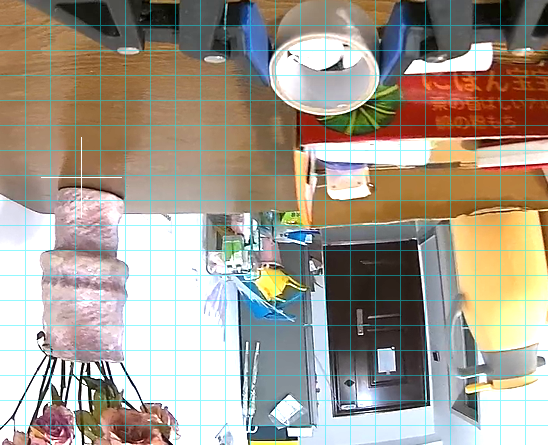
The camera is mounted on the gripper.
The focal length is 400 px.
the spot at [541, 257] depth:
0.48 m
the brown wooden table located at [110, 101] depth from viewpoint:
0.31 m
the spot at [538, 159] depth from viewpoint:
0.29 m
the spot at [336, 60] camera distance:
0.14 m
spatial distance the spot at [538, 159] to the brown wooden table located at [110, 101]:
0.37 m
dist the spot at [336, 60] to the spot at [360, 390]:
4.81 m
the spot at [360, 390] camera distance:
4.38 m
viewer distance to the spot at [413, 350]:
4.42 m
